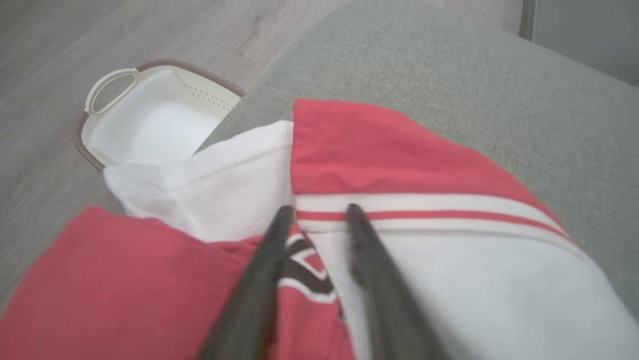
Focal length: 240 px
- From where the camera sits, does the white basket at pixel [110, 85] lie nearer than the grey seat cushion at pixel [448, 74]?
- No
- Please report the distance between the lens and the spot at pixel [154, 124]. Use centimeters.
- Roughly 49 centimeters
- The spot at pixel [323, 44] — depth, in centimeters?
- Roughly 20 centimeters
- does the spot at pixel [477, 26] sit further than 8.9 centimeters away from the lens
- Yes
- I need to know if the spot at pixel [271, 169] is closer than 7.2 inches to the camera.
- Yes
